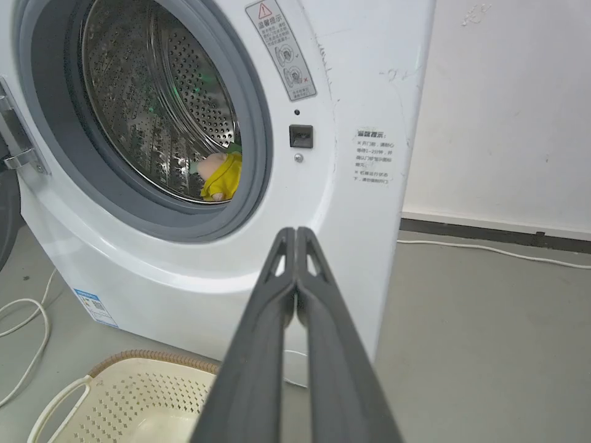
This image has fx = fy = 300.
Operator: Checking: how far is the cream basket at column 142, row 394 from my camera right now? Roughly is fine. Answer in a sentence.
Robot: It's roughly 505 mm from the lens.
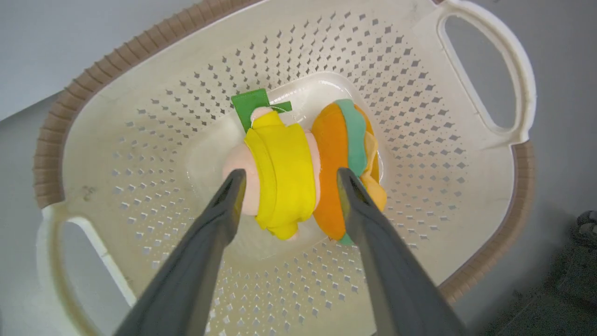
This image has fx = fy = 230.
Operator: Checking: how far is the burger at column 333, row 154 from my camera right now? Roughly is fine. Answer in a sentence.
Robot: It's roughly 217 mm from the lens.
